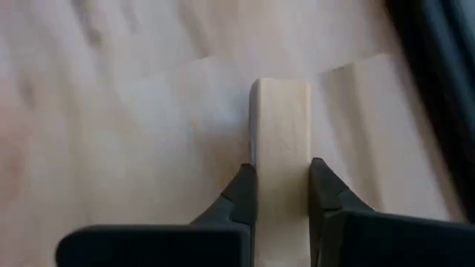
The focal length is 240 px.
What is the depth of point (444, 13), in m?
0.12
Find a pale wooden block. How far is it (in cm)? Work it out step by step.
Pixel: (279, 96)
Edges: (257, 172), (307, 172)
Size in pixels = 307 - 257 = 50 px
Physical size ≈ 2.0 cm
Depth = focal length · physical size / size in pixels = 240 · 2.0 / 50 = 9.6 cm
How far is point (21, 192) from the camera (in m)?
0.11
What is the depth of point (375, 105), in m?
0.13
